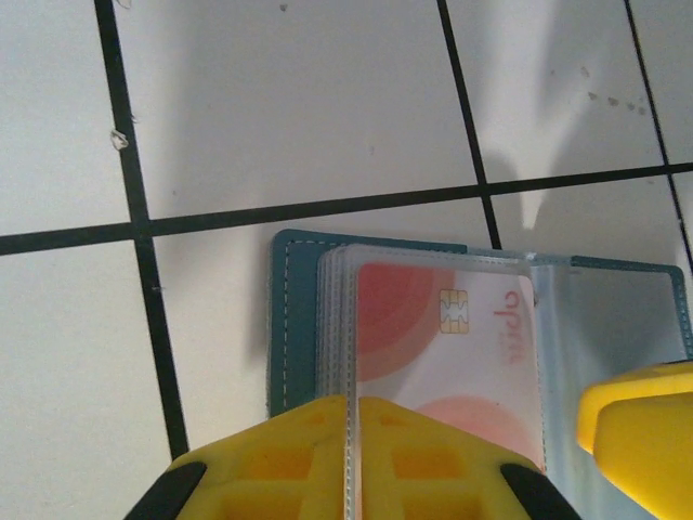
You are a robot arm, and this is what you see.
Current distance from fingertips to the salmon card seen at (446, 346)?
Approximately 3.1 centimeters.
